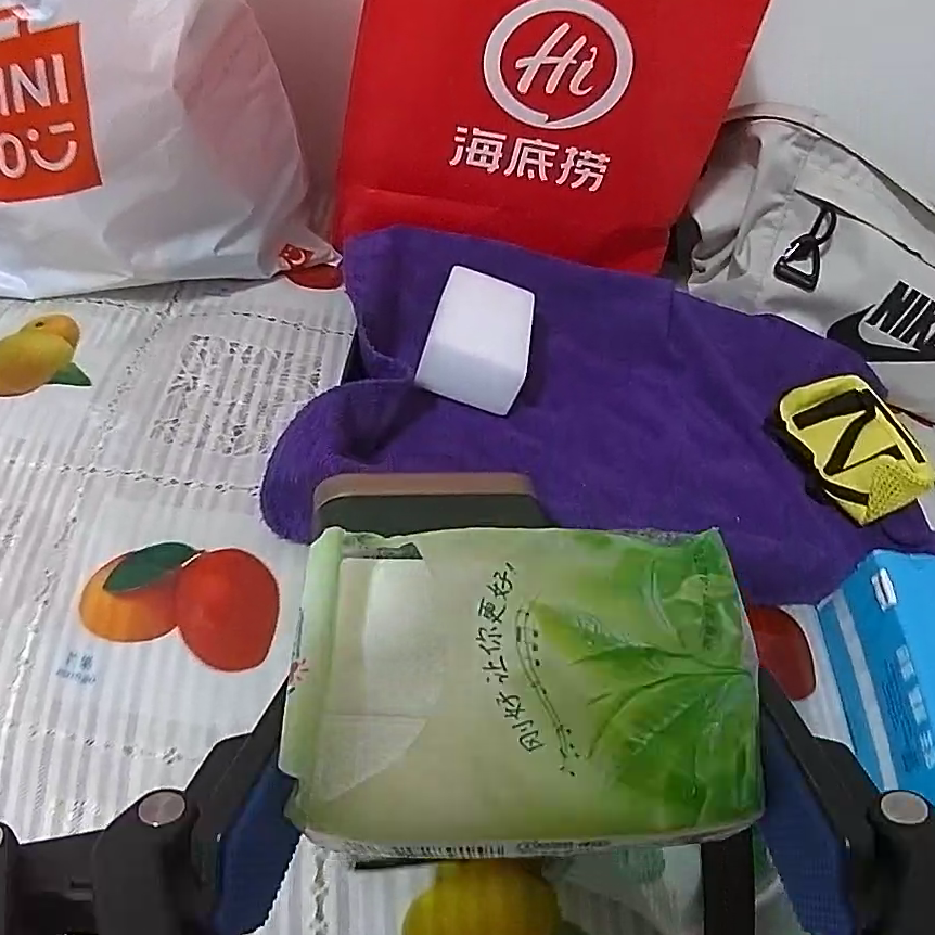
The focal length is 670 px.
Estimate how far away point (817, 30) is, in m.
0.408
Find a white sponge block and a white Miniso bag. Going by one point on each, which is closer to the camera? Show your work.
White sponge block: at (477, 340), depth ≈ 32.2 cm
White Miniso bag: at (87, 52), depth ≈ 19.0 cm
Comparison: 19.0 < 32.2
Closer: white Miniso bag
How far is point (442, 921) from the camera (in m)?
0.189
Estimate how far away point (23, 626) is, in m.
0.201
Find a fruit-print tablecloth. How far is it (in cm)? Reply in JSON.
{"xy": [0, 508], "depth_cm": 22.5}
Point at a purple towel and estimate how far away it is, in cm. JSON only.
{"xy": [628, 399], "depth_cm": 38.2}
